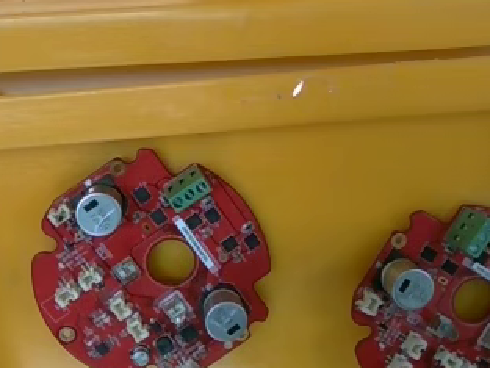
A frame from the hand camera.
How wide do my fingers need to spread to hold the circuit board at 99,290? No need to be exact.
0.09 meters
